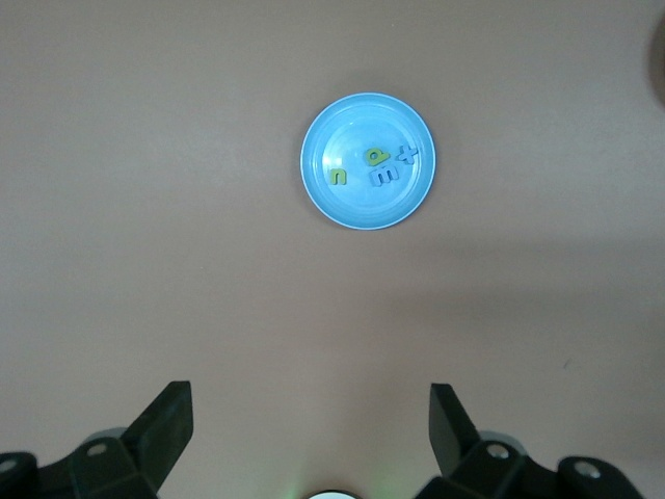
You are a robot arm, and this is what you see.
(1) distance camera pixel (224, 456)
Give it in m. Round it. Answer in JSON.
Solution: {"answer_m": 0.70}
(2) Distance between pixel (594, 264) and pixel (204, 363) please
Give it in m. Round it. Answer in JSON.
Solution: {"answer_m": 0.65}
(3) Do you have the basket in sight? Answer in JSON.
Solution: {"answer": false}
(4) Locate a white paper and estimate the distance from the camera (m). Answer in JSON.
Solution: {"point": null, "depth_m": null}
